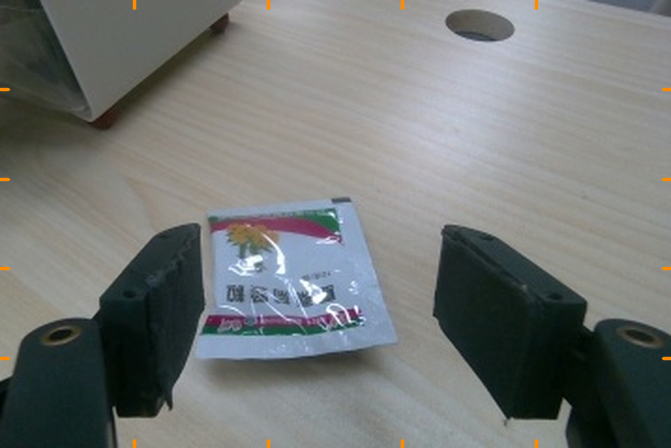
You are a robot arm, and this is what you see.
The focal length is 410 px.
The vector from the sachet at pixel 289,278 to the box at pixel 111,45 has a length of 14.9 cm.
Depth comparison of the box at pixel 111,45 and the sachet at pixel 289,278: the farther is the box.
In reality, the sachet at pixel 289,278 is 6.5 cm wide.
